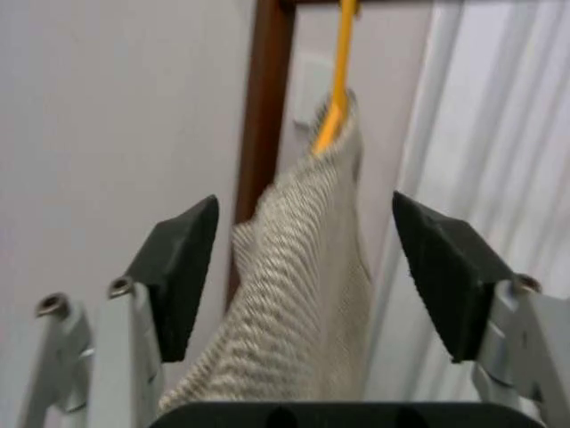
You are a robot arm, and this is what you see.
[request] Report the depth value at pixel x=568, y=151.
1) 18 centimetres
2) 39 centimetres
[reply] 2
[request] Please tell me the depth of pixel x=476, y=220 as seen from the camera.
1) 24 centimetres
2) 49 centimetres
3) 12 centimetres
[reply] 2
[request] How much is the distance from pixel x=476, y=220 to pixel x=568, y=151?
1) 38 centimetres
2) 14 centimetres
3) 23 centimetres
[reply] 2
